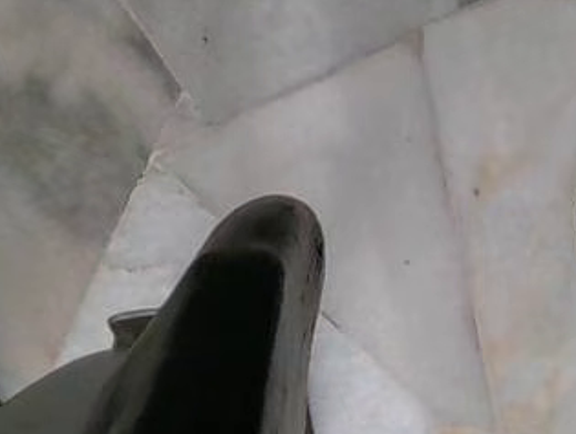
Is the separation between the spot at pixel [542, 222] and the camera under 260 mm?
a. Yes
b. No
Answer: b.
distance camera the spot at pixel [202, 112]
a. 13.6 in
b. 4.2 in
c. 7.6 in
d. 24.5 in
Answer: d.
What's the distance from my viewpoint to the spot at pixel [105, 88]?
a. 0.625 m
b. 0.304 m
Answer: a.
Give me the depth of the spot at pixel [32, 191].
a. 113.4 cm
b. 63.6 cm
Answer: b.
